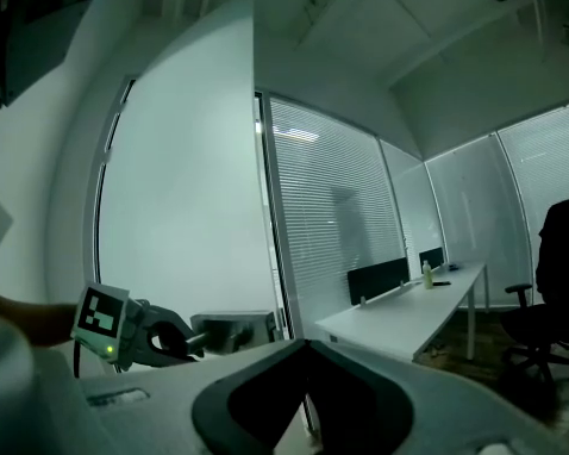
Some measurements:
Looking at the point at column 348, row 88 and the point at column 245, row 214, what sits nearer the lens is the point at column 245, row 214.
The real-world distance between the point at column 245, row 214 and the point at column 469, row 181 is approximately 2.63 metres.
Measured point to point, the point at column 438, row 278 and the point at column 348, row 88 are 2.06 metres apart.
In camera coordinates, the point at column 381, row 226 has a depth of 1.34 metres.
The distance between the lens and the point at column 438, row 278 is 1.16 metres.
